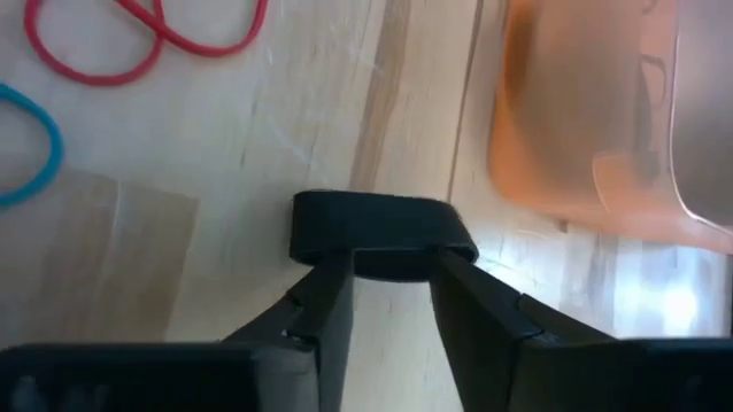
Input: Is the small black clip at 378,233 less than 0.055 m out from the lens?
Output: no
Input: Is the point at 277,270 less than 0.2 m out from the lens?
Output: yes
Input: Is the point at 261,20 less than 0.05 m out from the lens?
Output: no
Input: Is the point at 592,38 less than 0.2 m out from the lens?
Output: yes
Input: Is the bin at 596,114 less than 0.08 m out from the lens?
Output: no
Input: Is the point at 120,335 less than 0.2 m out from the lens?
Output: yes
